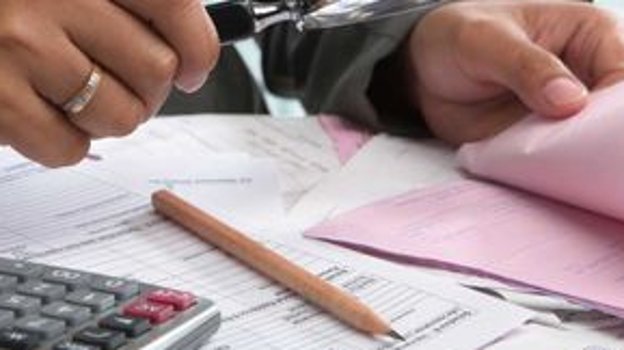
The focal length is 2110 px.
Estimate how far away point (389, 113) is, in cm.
88.9
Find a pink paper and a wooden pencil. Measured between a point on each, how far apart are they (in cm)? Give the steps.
Pink paper: pixel (566, 251), depth ≈ 67.9 cm
Wooden pencil: pixel (273, 264), depth ≈ 64.0 cm
Offset across the image ≈ 9.4 cm
Depth offset = 67.9 − 64.0 = 3.9 cm
Total distance = √(offset across the image² + depth offset²) = √(9.4² + 3.9²) = 10.2 cm
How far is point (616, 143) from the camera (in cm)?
71.5
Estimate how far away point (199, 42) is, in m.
0.675
